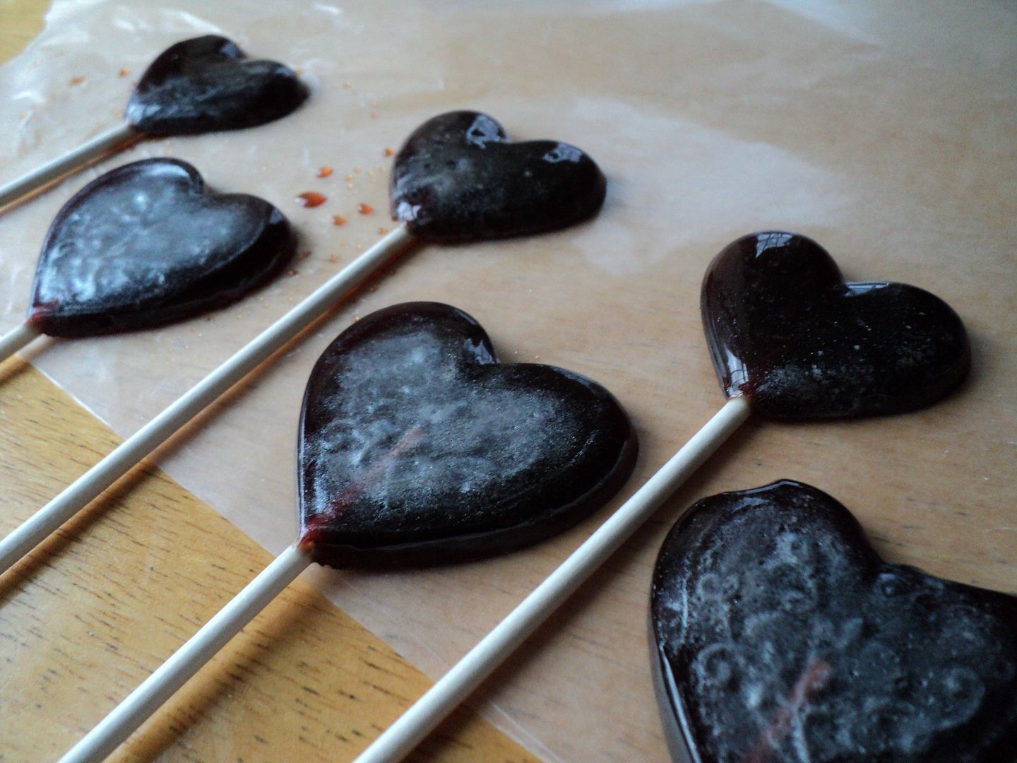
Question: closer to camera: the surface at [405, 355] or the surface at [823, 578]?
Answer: surface at [823, 578]

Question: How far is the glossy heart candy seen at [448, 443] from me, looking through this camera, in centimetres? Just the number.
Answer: 18.1

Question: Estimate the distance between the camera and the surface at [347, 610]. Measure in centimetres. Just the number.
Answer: 17.5

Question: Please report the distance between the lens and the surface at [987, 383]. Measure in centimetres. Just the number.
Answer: 19.0

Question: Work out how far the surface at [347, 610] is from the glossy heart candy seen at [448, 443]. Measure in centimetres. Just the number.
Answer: 2.7

